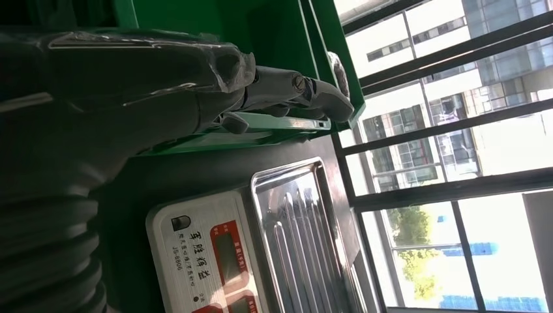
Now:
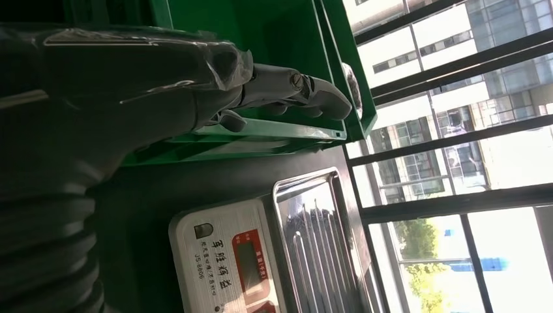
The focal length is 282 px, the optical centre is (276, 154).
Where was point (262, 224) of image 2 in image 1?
[240, 216]
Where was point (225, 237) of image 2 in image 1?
[203, 229]
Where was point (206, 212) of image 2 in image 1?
[183, 205]
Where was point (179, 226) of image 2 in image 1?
[156, 219]
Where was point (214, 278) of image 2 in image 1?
[193, 269]
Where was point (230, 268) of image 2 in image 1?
[208, 260]
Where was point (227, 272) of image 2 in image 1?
[205, 263]
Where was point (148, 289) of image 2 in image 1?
[125, 281]
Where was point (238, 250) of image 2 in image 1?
[216, 241]
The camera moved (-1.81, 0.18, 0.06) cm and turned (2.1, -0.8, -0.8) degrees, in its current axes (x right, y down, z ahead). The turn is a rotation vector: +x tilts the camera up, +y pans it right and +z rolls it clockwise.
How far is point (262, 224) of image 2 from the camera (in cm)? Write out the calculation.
Match in image 1: (240, 216)
Lens distortion: small
Corrected for the turn = (240, 216) rotated by (-2.1, 0.8, 0.8) degrees = (243, 226)
Parallax in x = 243 - 262 = -19 px
Pixels from centre = 243 - 276 = -33 px
Depth = (focal length * move right - pixels from centre * move ahead) / parallax = (282 * (-1.81) - (-33) * 0.06) / (-19) = (-510.42 - (-1.98)) / (-19) = -508.44 / (-19) = 26.8 cm
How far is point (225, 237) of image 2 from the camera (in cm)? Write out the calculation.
Match in image 1: (203, 229)
Lens distortion: small
Corrected for the turn = (203, 229) rotated by (-2.1, 0.8, 0.8) degrees = (205, 239)
Parallax in x = 205 - 225 = -20 px
Pixels from centre = 205 - 276 = -71 px
Depth = (focal length * move right - pixels from centre * move ahead) / parallax = (282 * (-1.81) - (-71) * 0.06) / (-20) = (-510.42 - (-4.26)) / (-20) = -506.16 / (-20) = 25.3 cm
